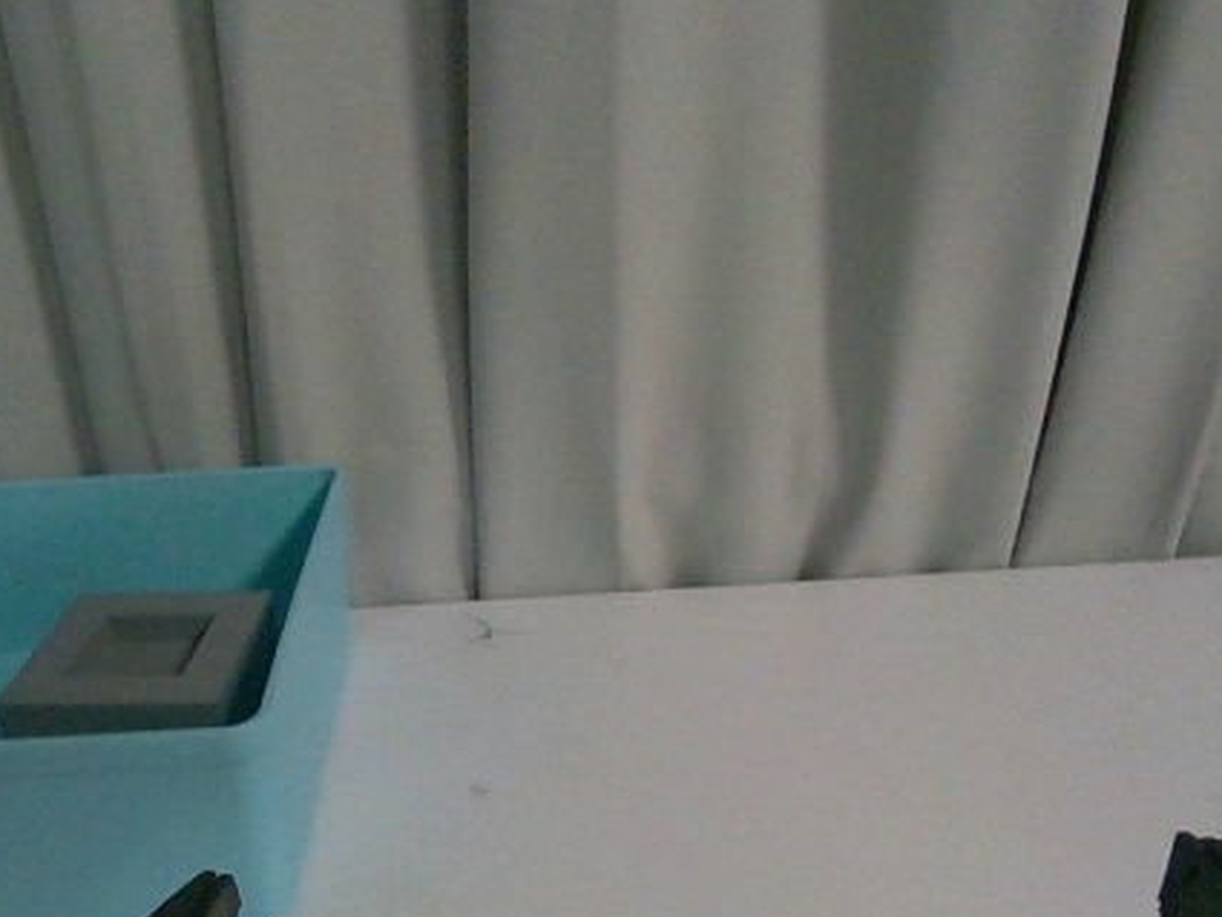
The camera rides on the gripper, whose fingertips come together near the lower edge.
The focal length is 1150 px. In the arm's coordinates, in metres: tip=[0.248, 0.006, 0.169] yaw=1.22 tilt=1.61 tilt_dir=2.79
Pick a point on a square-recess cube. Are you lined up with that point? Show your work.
Square-recess cube: at (130, 662)
Going straight down, the gripper lands: below the image
Error right in the image ≈ -0.195 m
Error up in the image ≈ 0.339 m
Image right, in the arm's axes = (cos(yaw), sin(yaw)) = (cos(1.22), sin(1.22)) = (0.344, 0.939)
Image up, in the arm's axes = (-sin(yaw), cos(yaw)) = (-0.939, 0.344)
Move = error right · image right + error up · image up = -0.195 · (0.344, 0.939) + 0.339 · (-0.939, 0.344) = (-0.385, -0.066) m
Target = tip + move = (0.248, 0.006) + (-0.385, -0.066) = (-0.137, -0.060) m
Length of the move = √((-0.385)² + (-0.066)²) = 0.391 m
Lined up (within 0.02 m)? 0.391 ≥ 0.02, so no
